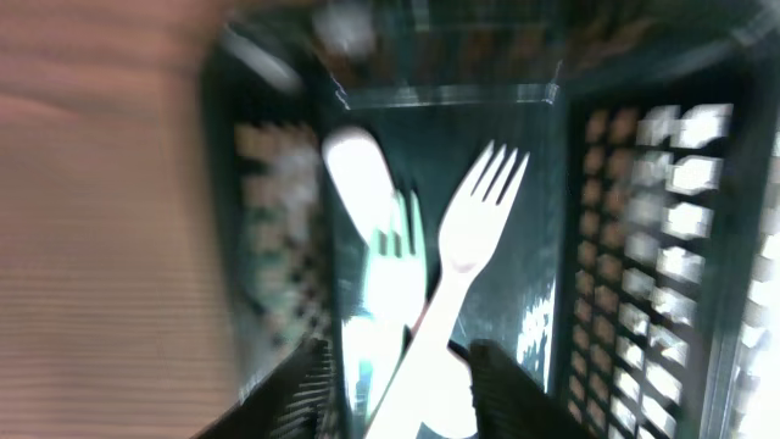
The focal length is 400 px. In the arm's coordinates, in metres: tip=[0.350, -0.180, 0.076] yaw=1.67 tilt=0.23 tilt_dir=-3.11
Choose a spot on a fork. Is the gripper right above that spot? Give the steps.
Fork: pixel (478, 211)
Where the gripper would land: (387, 254)
Error right in the image ≈ 0.039 m
Error up in the image ≈ 0.019 m
Image right, in the arm's axes = (cos(yaw), sin(yaw)) = (cos(1.67), sin(1.67)) = (-0.099, 0.995)
Image up, in the arm's axes = (-sin(yaw), cos(yaw)) = (-0.995, -0.099)
Move = error right · image right + error up · image up = 0.039 · (-0.099, 0.995) + 0.019 · (-0.995, -0.099) = (-0.023, 0.037) m
Goal = tip + move = (0.350, -0.180) + (-0.023, 0.037) = (0.327, -0.143) m
Distance to move = √((-0.023)² + 0.037²) = 0.044 m
Lined up (within 0.02 m)? 0.044 ≥ 0.02, so no
